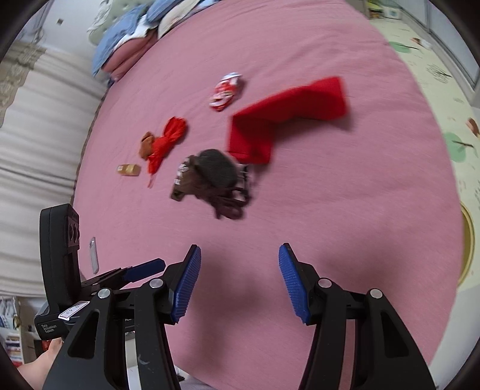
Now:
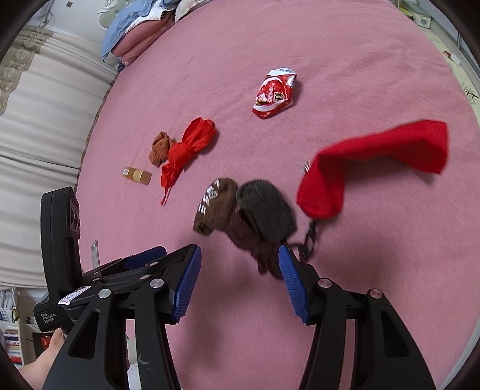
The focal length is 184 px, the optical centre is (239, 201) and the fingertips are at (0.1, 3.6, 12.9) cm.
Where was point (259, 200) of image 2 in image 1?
[208, 159]
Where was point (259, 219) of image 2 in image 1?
[209, 172]
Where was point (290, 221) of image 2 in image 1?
[234, 173]
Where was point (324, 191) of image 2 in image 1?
[242, 140]
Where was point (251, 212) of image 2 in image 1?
[202, 167]
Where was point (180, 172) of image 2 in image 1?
[162, 159]
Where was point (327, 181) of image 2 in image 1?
[245, 135]
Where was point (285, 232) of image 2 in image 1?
[230, 181]
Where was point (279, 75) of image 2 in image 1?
[229, 78]
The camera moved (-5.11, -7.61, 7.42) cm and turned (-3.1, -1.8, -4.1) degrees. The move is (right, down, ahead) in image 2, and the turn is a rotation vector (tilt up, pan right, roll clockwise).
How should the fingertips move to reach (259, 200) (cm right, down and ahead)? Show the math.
Same point in image 1: (208, 159)
Lens distortion: small
With the camera's turn undone = (208, 159) rotated by (3.1, 1.8, 4.1) degrees = (217, 147)
Parallax in y = 147 − 200 = -53 px
Pixels from centre = 147 − 201 = -54 px
Depth = (focal length × move down − pixels from centre × move ahead) / parallax = (184 × (-7.61) − (-54) × 7.42) / (-53) = (-1400.24 − (-400.68)) / (-53) = -999.56 / (-53) = 18.9 cm
Right of the camera = (x − centre x) × depth / focal length = (259 − 239) × 18.9 / 184 = 2.1 cm
Down from the camera = (y − centre y) × depth / focal length = (200 − 201) × 18.9 / 184 = -0.1 cm
Offset = (right, down, depth) − fingertips = (2.1, -0.1, 18.9) − (0.1, 3.6, 12.9) = (2.0, -3.7, 6.0) cm
If I closed now, would that point be between the fingertips? no
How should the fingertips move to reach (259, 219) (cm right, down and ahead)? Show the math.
Same point in image 1: (209, 172)
Lens distortion: small
With the camera's turn undone = (209, 172) rotated by (3.1, 1.8, 4.1) degrees = (217, 160)
Parallax in y = 160 − 219 = -59 px
Pixels from centre = 160 − 201 = -41 px
Depth = (focal length × move down − pixels from centre × move ahead) / parallax = (184 × (-7.61) − (-41) × 7.42) / (-59) = (-1400.24 − (-304.22)) / (-59) = -1096.02 / (-59) = 18.6 cm
Right of the camera = (x − centre x) × depth / focal length = (259 − 239) × 18.6 / 184 = 2.0 cm
Down from the camera = (y − centre y) × depth / focal length = (219 − 201) × 18.6 / 184 = 1.8 cm
Offset = (right, down, depth) − fingertips = (2.0, 1.8, 18.6) − (0.1, 3.6, 12.9) = (1.9, -1.8, 5.7) cm
If I closed now, would that point be between the fingertips? no
